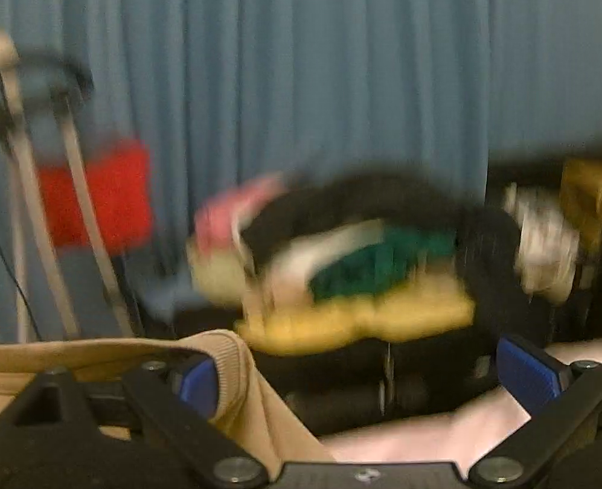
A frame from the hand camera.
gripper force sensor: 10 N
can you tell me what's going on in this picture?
a black gripper is next to some tan fabric with a ribbed edge, with a blurry heap of colorful cloth and a blue curtain behind it.
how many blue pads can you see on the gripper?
there are two blue pads on the gripper.
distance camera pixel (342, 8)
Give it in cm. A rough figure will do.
roughly 114 centimetres
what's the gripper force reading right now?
10 N
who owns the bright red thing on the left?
can't tell from the photo
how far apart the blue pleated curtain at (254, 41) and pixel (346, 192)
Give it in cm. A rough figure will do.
roughly 57 centimetres
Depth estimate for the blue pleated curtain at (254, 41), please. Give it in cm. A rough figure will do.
roughly 115 centimetres
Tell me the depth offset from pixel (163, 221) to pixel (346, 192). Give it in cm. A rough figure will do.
roughly -33 centimetres
